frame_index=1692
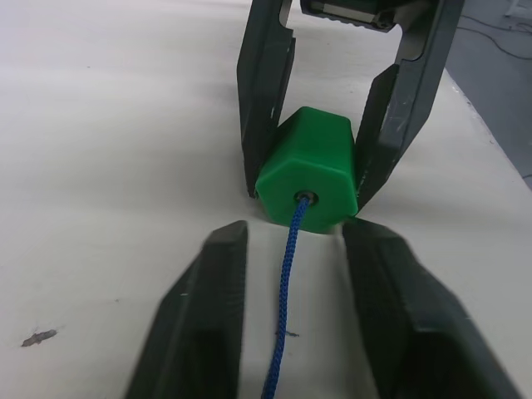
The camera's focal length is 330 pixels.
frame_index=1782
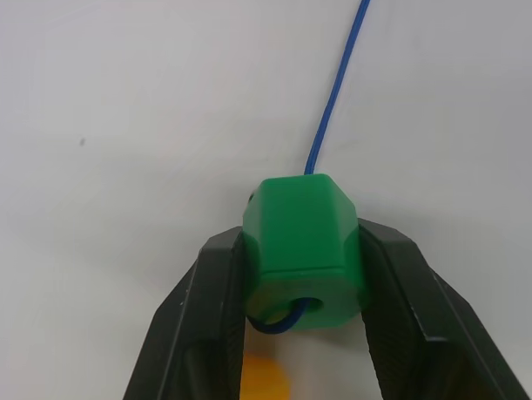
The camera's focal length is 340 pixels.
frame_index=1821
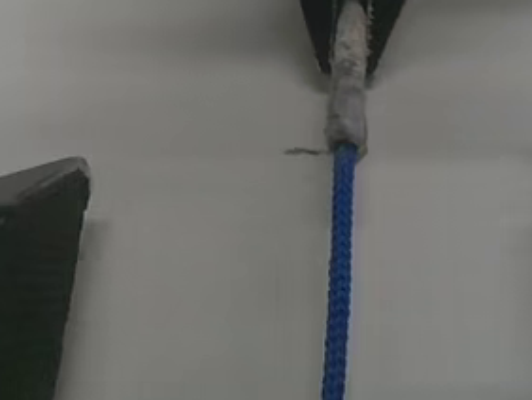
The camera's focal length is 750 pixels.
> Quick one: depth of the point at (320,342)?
9.9 cm
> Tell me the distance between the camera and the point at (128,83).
13.1 cm
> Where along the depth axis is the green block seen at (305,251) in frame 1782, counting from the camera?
7.5 cm
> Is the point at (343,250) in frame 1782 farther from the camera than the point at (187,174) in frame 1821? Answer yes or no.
No
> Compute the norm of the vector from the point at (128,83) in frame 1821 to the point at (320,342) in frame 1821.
6.0 cm
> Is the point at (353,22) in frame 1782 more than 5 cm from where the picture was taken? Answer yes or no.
Yes
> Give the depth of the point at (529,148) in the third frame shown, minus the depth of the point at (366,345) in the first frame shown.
3.7 cm
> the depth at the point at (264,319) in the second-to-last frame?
8.7 cm
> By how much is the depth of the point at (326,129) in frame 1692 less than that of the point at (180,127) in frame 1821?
2.4 cm
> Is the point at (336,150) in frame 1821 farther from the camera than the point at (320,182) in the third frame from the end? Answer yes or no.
Yes
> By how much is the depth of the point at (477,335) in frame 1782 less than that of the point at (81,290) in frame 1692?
3.2 cm
